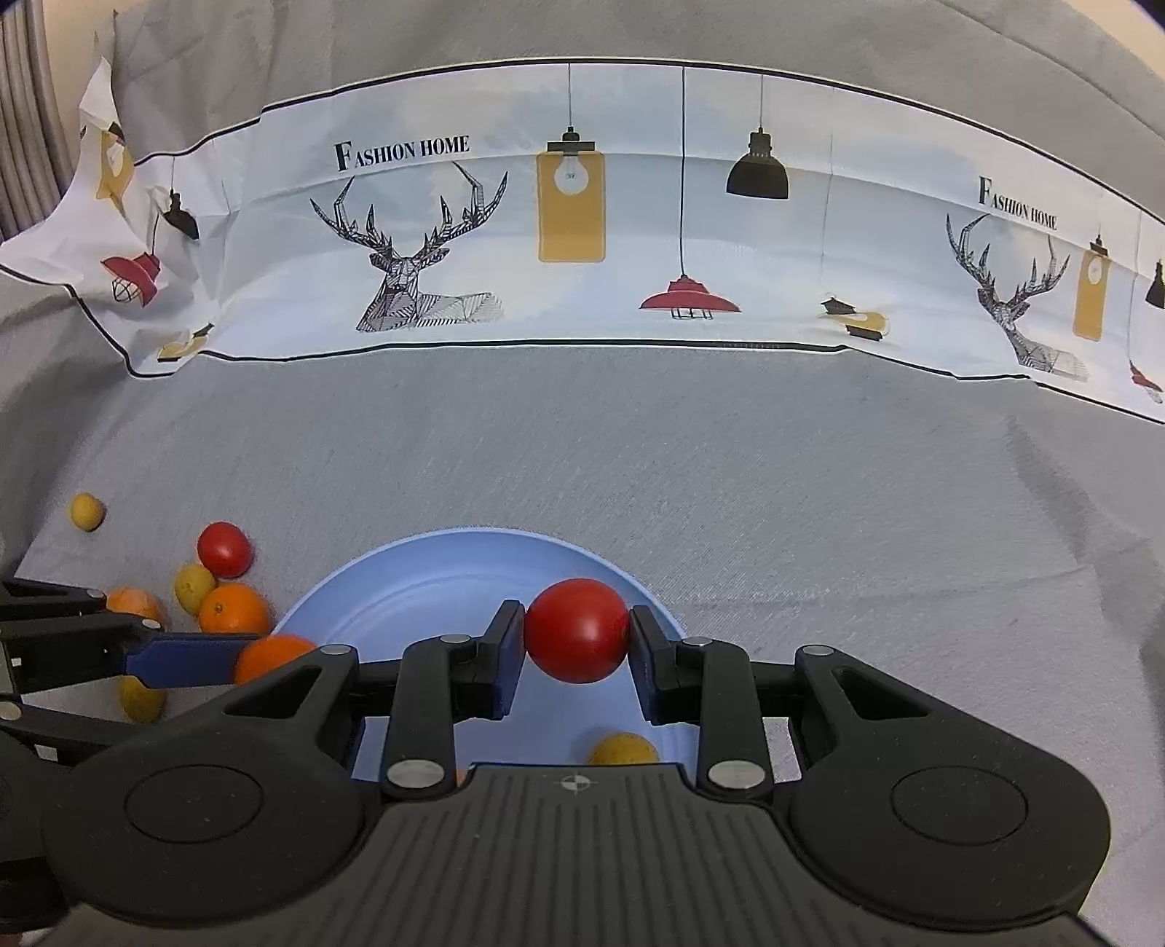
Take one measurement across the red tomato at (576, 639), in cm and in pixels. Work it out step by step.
True span ≈ 2.7 cm
Opposite edges: (576, 578), (576, 683)
Apparent span = 683 - 578 = 105 px
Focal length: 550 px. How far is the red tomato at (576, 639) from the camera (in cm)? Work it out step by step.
Depth = focal length · true span / apparent span = 550 · 2.7 / 105 = 14.1 cm
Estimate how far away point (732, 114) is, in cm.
38.8
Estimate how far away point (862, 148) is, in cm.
38.4
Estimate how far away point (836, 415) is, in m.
0.340
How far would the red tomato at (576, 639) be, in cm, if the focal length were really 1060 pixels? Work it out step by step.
Depth = focal length · true span / apparent span = 1060 · 2.7 / 105 = 27.3 cm
